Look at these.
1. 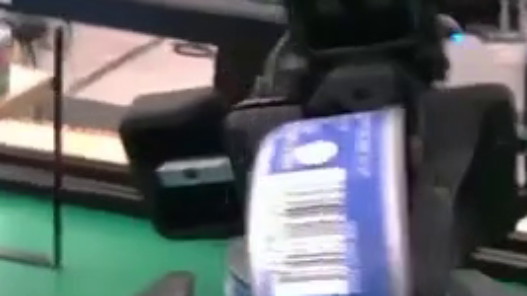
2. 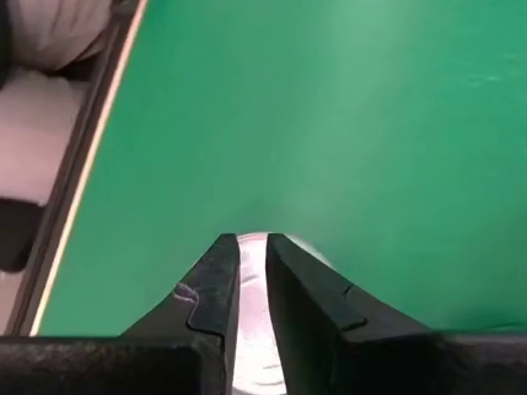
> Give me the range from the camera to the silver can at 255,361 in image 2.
About 8.2 inches.
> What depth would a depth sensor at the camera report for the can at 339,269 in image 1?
About 5.3 inches.
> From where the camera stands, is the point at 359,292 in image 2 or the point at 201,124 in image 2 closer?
The point at 359,292 in image 2.
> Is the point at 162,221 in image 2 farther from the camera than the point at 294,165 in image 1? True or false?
True.
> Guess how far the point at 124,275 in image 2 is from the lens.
About 10.2 inches.
